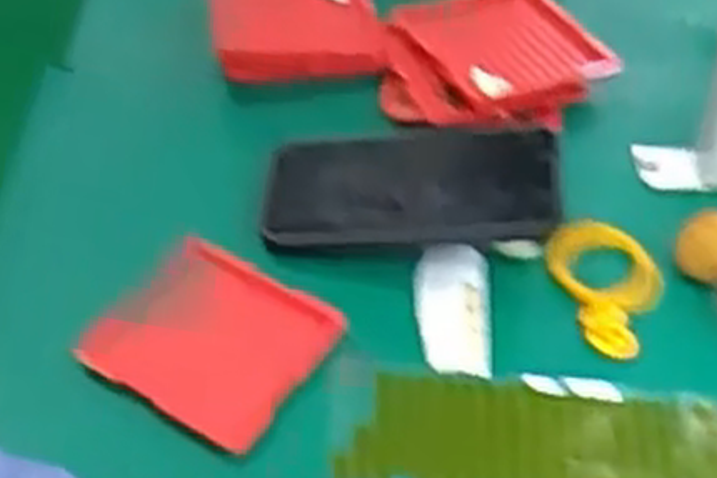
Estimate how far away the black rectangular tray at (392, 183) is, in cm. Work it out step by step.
Edges: (263, 194), (559, 184)
Actual size ≈ 15.9 cm
Size in pixels = √((559 - 263)² + (194 - 184)²) = 296 px
Focal length ≈ 1300 px
Distance from the camera = focal length × actual size / size in pixels = 1300 × 15.9 / 296 = 69.8 cm
